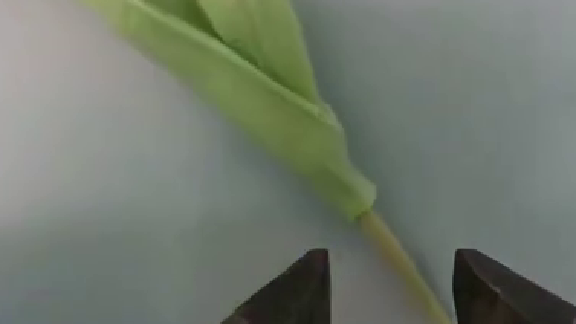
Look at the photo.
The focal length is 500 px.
> which direction should the robot hand go, and how much, to face the green leaves near (236, 75) straight on
0.031 metres to the left / 0.044 metres up
> Can you tell me the distance from the gripper's fingers to the thin stem near (405, 274)?
roughly 0.006 metres
